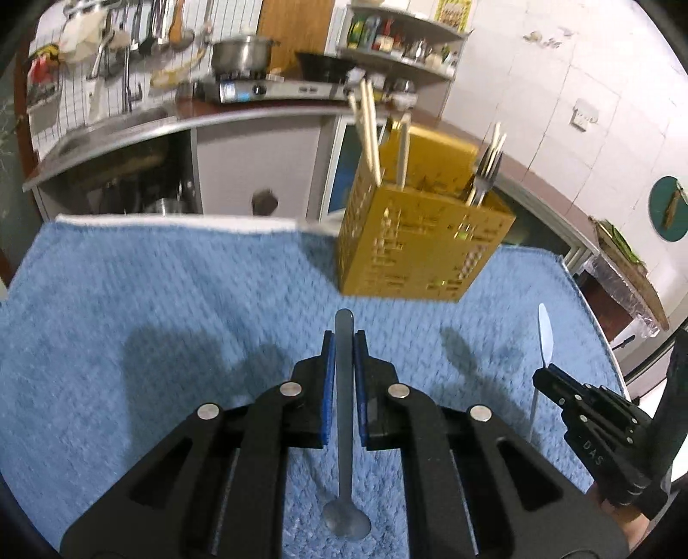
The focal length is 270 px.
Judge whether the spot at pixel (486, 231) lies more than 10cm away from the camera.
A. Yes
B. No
A
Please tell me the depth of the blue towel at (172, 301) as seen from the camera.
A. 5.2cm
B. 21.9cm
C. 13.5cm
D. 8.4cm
B
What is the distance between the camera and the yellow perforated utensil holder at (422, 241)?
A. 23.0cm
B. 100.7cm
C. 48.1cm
A
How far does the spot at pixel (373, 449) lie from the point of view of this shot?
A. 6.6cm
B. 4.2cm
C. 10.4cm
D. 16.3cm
A
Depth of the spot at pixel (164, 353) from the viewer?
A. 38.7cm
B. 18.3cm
B
